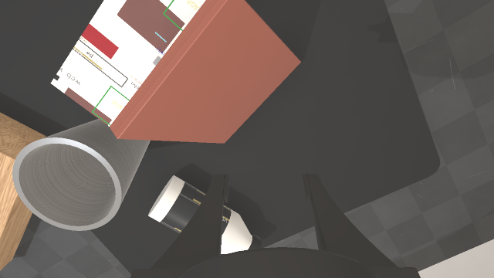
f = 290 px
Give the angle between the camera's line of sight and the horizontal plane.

68 deg

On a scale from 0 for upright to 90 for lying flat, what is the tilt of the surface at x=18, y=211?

0 deg

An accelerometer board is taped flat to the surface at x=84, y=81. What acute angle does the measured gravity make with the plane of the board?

90 deg

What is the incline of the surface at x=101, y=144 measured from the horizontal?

83 deg

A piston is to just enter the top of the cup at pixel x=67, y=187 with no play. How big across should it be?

7.5 cm

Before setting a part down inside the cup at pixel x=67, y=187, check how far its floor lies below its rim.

12.0 cm

